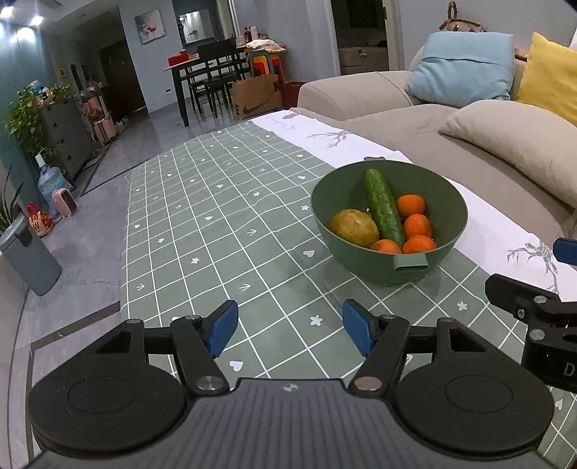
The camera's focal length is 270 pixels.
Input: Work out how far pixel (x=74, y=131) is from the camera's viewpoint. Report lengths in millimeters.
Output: Approximately 2260 mm.
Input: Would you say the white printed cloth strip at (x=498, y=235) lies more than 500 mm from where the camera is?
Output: No
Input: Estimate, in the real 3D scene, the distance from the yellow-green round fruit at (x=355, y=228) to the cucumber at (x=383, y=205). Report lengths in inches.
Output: About 2.5 in apart.
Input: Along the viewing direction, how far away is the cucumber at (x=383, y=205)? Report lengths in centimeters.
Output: Somewhere near 33.6 cm.
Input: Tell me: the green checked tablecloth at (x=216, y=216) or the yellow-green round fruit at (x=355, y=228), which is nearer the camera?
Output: That would be the yellow-green round fruit.
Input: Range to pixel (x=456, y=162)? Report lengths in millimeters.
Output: It's 490 mm away.
